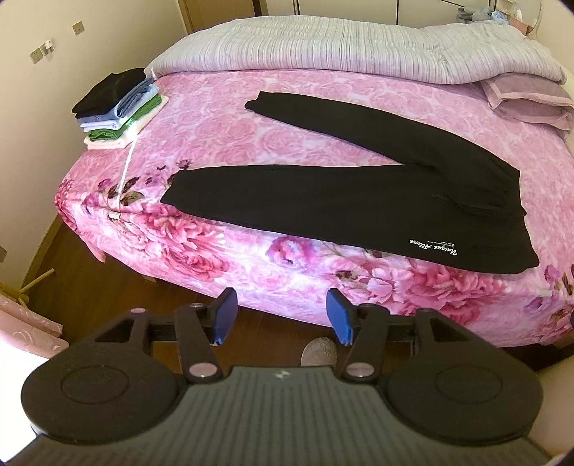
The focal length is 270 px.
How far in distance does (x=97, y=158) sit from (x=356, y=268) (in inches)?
37.64

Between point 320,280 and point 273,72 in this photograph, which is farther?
point 273,72

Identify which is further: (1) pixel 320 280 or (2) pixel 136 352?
(1) pixel 320 280

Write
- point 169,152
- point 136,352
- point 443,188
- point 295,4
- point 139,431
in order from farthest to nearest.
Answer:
point 295,4 → point 169,152 → point 443,188 → point 136,352 → point 139,431

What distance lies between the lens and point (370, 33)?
33.15 inches

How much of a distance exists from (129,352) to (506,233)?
0.634m

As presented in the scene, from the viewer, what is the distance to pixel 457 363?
0.180ft

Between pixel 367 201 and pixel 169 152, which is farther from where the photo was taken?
pixel 169 152

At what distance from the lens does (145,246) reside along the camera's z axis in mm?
721

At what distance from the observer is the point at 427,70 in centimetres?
74.6

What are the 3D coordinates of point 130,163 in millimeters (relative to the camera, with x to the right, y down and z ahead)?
(-481, -219, 733)

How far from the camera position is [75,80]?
152.7cm

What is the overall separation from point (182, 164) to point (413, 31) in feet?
3.536

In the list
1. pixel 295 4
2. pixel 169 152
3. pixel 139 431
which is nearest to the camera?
pixel 139 431

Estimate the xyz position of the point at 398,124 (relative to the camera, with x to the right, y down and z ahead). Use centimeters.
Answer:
(31.7, -29.7, 64.2)

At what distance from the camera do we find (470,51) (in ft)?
2.035

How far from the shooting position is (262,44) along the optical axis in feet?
2.925

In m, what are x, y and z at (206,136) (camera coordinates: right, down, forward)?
(-0.226, -0.288, 0.743)

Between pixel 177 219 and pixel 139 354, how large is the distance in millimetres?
586

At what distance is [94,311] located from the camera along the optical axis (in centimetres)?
114.1

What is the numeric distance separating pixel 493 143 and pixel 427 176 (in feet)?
1.114

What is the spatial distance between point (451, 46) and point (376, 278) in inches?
37.45

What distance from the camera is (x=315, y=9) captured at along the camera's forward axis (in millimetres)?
1711
